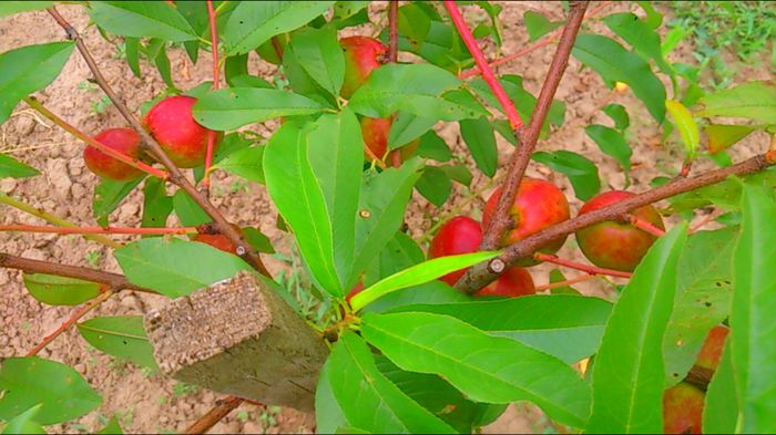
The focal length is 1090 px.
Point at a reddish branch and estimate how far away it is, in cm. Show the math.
Pixel: (604, 214)
Edge pixels: (456, 285), (764, 154)
Apparent span = √((764 − 456)² + (285 − 154)²) = 335 px
Actual span ≈ 18.7 cm
Distance from the camera = focal length × actual span / apparent span = 1090 × 18.7 / 335 = 60.8 cm
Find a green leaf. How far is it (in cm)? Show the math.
Pixel: (479, 363)
Edge pixels: (364, 321), (588, 401)
Apparent span = √((588 − 364)² + (401 − 321)²) = 238 px
Actual span ≈ 10.5 cm
Distance from the camera = focal length × actual span / apparent span = 1090 × 10.5 / 238 = 48.1 cm
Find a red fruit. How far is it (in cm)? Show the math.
Pixel: (532, 213)
Edge pixels: (482, 225), (568, 204)
Apparent span = √((568 − 482)² + (225 − 204)²) = 89 px
Actual span ≈ 5.4 cm
Distance from the camera = focal length × actual span / apparent span = 1090 × 5.4 / 89 = 66.1 cm
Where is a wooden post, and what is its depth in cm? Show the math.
Pixel: (240, 342)
Edge pixels: (146, 316), (319, 369)
Apparent span = √((319 − 146)² + (369 − 316)²) = 181 px
Actual span ≈ 8.2 cm
Distance from the camera = focal length × actual span / apparent span = 1090 × 8.2 / 181 = 49.4 cm
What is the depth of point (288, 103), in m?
0.641
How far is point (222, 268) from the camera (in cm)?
56.7
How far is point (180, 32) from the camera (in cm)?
61.5
